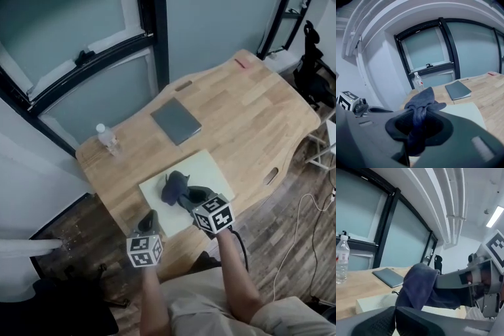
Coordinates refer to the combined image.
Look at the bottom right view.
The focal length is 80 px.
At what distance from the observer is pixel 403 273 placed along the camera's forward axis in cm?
73.2

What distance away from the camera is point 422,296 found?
0.138m

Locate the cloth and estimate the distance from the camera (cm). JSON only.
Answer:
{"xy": [417, 286], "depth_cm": 14.6}

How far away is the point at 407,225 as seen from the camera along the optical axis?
1.514 meters

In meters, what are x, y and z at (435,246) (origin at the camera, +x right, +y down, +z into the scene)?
(0.628, -0.248, 3.390)

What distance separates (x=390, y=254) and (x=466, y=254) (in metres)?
3.764

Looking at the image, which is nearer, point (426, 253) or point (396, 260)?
point (396, 260)

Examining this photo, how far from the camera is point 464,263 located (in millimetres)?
3703

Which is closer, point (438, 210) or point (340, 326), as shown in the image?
point (340, 326)

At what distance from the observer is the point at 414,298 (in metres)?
0.137

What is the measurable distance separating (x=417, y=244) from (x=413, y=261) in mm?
455

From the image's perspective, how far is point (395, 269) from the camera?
0.787 meters

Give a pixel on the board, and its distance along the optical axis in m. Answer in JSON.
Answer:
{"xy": [377, 303], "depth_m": 0.162}

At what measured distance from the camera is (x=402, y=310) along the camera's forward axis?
77 millimetres

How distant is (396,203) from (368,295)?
1.174 meters

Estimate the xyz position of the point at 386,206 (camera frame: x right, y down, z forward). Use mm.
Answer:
(-401, -633, 930)

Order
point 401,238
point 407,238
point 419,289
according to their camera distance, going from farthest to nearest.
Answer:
point 407,238, point 401,238, point 419,289

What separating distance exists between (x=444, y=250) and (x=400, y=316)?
415.4 centimetres

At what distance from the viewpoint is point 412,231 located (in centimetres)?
169.1
